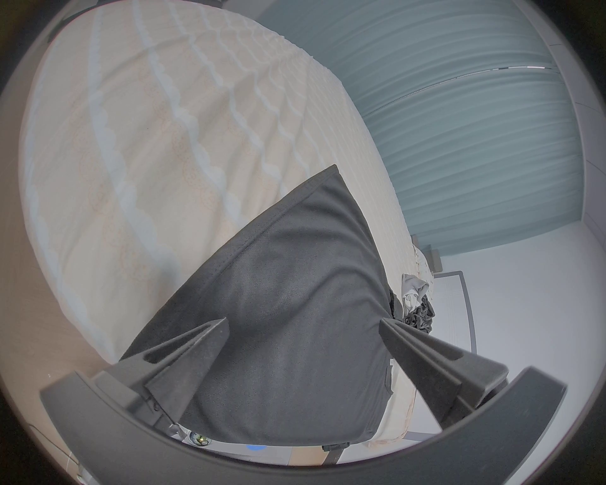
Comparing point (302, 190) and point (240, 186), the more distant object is point (302, 190).
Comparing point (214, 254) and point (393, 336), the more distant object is point (214, 254).
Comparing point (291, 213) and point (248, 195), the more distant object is point (291, 213).
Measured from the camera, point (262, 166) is 17.7 cm away.
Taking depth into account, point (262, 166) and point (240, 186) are 4.4 cm apart.
